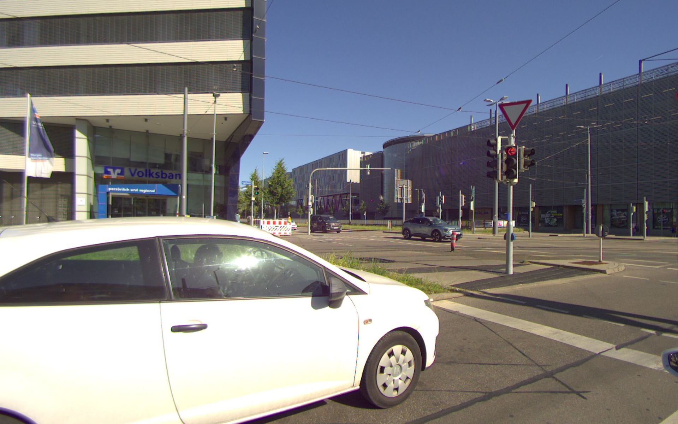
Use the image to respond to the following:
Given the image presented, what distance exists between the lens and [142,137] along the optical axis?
30701 millimetres

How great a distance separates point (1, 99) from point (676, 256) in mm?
41996

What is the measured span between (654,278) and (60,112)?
3456cm

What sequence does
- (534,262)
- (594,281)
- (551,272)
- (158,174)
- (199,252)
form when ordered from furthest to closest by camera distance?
1. (158,174)
2. (534,262)
3. (551,272)
4. (594,281)
5. (199,252)

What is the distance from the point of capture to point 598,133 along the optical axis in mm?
57690

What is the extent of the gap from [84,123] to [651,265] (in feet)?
113

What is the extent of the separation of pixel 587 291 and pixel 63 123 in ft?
117

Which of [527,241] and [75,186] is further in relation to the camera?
[75,186]

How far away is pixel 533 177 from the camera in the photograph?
220ft

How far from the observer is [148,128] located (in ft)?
99.0

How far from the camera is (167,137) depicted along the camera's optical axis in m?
31.7

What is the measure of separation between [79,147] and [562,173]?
227 ft

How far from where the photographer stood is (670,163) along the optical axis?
49141 mm

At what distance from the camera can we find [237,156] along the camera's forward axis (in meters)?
31.2

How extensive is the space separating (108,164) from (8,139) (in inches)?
277

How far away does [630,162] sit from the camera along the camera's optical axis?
5326 cm

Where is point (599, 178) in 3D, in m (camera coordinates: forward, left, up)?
(56.94, -42.14, 5.60)

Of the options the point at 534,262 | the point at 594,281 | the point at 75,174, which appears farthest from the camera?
the point at 75,174

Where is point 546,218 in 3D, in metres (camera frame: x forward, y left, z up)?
(65.06, -38.25, -0.68)

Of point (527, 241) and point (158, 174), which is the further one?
point (158, 174)

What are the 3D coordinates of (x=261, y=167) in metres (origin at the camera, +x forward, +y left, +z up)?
(40.36, 9.31, 5.23)

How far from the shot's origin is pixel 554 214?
63.8 m

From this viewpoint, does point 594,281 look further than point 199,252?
Yes
